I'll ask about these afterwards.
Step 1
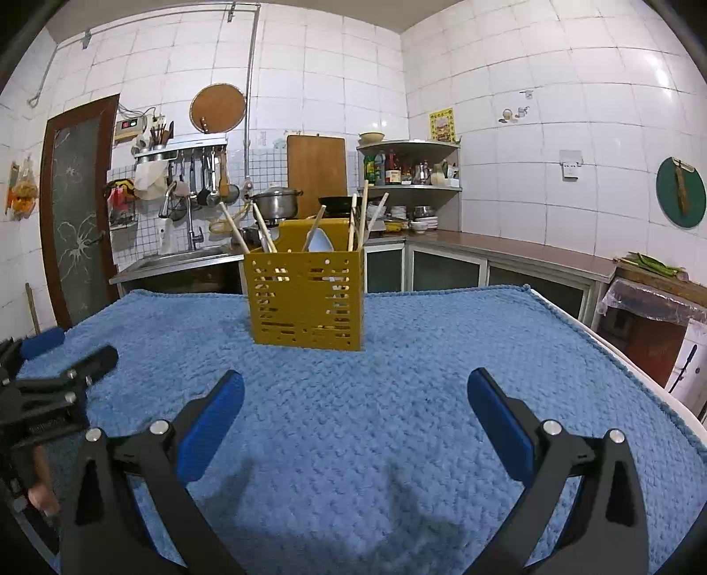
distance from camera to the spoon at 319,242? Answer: 376 millimeters.
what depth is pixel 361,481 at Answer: 163 millimeters.
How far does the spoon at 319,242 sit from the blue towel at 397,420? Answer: 254 millimeters.
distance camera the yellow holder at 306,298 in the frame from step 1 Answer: 336 millimeters.
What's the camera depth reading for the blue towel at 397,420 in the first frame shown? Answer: 225 millimeters.
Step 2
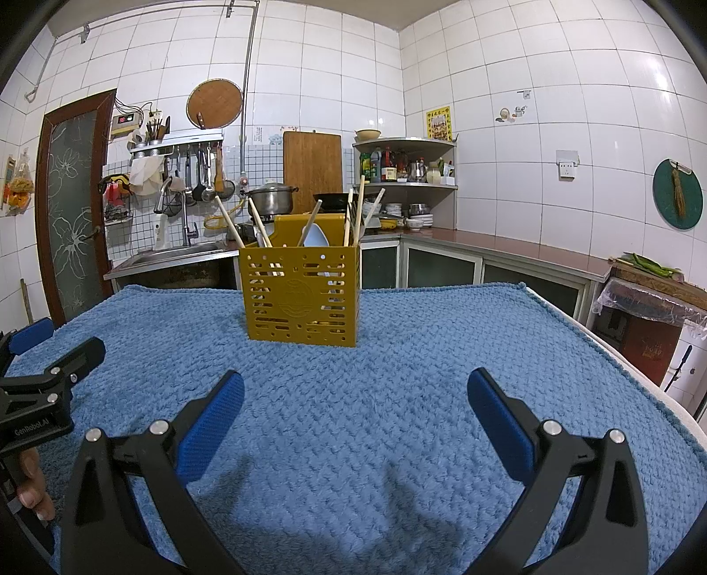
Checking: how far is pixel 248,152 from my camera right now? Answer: 1464 millimeters.
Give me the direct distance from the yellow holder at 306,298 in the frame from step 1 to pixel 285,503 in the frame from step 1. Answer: 238 millimeters.
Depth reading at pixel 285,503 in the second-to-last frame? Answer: 142 millimeters.
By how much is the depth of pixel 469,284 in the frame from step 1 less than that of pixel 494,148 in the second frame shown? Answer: 206 millimeters.
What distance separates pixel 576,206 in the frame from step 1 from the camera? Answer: 1049 millimeters.
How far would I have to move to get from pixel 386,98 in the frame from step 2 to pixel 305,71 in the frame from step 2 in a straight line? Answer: 727 millimeters.
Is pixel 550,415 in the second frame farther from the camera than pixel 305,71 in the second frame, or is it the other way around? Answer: Pixel 305,71 in the second frame.
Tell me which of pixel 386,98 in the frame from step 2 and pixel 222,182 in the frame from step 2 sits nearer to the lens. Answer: Pixel 222,182 in the frame from step 2.
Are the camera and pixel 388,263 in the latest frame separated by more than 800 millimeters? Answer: Yes.
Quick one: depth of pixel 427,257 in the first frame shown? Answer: 1406 millimeters.
